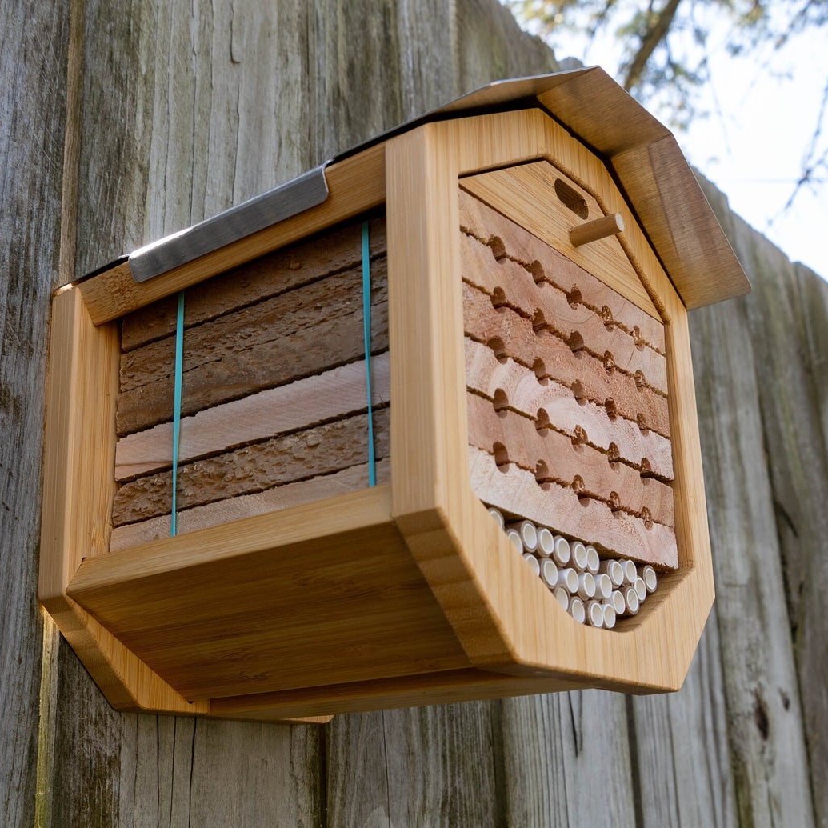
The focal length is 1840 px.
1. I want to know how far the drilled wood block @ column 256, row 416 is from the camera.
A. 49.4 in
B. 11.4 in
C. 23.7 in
C
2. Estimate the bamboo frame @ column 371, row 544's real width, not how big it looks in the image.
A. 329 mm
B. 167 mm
B
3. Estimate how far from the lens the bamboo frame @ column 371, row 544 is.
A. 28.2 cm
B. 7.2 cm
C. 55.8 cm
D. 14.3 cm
C
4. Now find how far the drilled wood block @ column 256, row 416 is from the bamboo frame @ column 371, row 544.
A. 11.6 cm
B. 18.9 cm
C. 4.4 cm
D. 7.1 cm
D
